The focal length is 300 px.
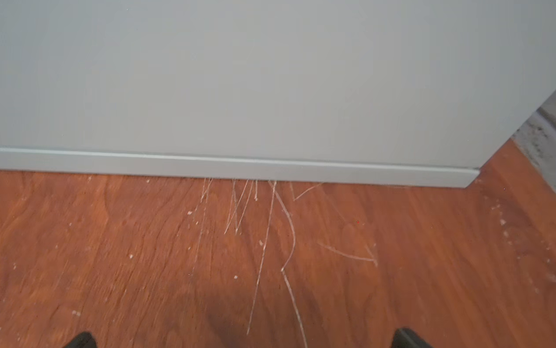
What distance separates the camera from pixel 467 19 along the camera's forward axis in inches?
6.66

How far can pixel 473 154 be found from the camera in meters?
0.25

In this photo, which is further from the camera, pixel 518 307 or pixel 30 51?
pixel 518 307

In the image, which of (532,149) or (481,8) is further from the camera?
(532,149)

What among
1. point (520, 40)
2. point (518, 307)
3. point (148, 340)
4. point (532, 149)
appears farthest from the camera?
point (532, 149)

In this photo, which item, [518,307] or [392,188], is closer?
[518,307]

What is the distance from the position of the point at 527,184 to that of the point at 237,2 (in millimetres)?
296

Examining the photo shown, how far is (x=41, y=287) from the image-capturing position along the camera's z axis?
158mm

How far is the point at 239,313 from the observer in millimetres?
173

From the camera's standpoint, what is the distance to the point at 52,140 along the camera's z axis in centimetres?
18.8

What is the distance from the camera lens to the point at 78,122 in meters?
0.18

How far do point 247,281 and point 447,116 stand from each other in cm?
17.0

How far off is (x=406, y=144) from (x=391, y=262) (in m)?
0.08

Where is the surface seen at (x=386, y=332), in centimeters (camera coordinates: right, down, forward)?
(6.3, 8.9, 18.5)

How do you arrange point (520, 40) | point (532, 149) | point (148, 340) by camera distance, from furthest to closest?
point (532, 149), point (520, 40), point (148, 340)

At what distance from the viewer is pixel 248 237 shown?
0.21 m

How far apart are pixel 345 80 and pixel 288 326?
0.14 metres

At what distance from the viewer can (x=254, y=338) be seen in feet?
0.55

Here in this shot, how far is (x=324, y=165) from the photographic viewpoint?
238 millimetres

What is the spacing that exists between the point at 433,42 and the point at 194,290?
191 mm

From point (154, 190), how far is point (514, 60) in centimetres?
24.2

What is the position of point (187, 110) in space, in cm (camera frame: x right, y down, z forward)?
(-5.9, -3.8, 18.5)

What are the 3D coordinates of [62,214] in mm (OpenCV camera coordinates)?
(-149, 26, 187)
